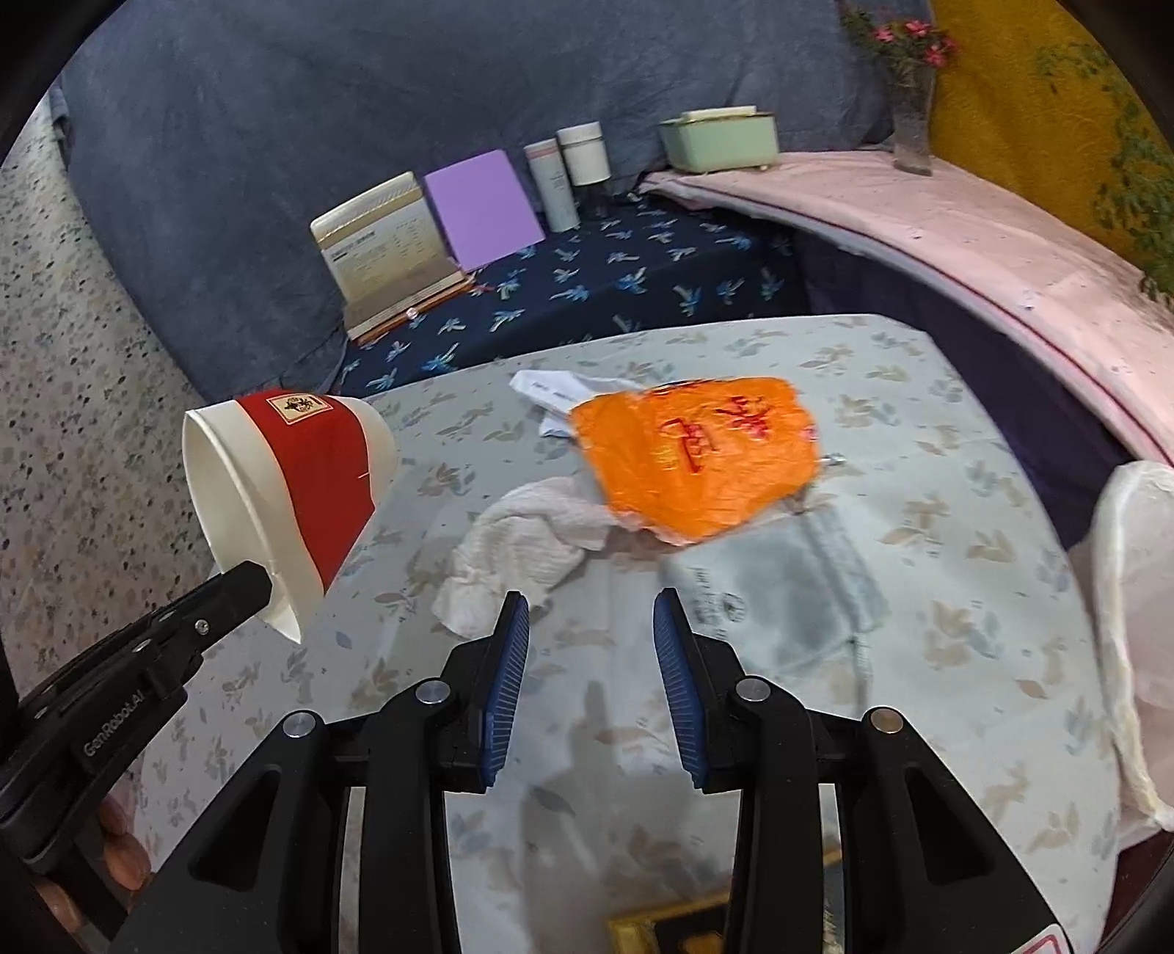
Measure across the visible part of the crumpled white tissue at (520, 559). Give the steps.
Physical size ~ 5.3 cm
Endpoints: (480, 514), (550, 592)
Size in pixels = sqrt((550 - 480)**2 + (592 - 514)**2) = 105 px
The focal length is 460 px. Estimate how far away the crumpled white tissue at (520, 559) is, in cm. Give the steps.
Distance = focal length * physical size / size in pixels = 460 * 5.3 / 105 = 23.2 cm
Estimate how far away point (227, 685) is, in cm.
23.3
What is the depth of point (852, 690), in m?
0.15
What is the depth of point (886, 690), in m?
0.15
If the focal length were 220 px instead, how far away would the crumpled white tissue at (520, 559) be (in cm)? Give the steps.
Distance = focal length * physical size / size in pixels = 220 * 5.3 / 105 = 11.1 cm
